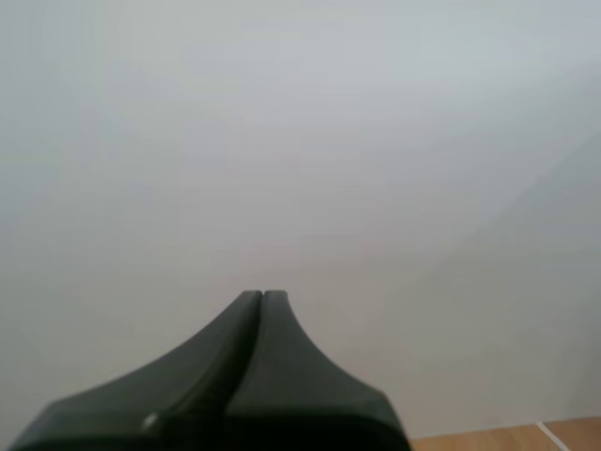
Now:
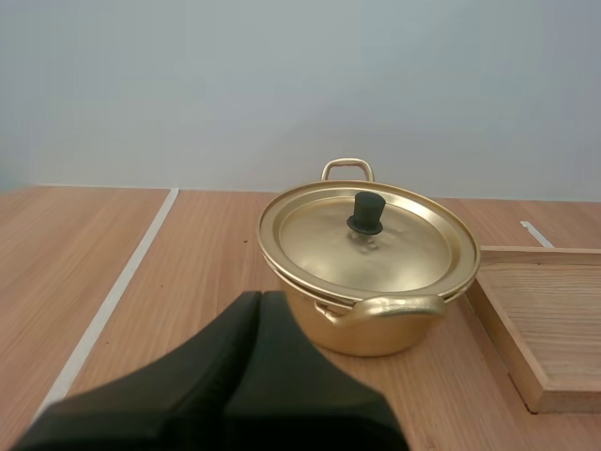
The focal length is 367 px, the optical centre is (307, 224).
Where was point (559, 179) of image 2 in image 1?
[488, 412]
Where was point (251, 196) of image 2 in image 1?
out of view
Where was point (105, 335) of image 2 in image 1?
out of view
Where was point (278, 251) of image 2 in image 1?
out of view
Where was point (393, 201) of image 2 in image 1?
out of view
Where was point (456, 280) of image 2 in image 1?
out of view
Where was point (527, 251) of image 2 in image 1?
out of view
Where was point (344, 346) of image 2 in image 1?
out of view
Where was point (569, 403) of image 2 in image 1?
out of view
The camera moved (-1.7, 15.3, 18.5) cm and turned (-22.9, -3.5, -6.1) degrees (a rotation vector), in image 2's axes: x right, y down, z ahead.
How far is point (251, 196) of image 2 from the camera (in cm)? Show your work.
Match in image 1: out of view, so can't triangulate
Depth by eye ≈ 48.0 cm
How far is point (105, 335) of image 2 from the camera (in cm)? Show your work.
Match in image 1: out of view, so can't triangulate
Depth by eye ≈ 27.6 cm
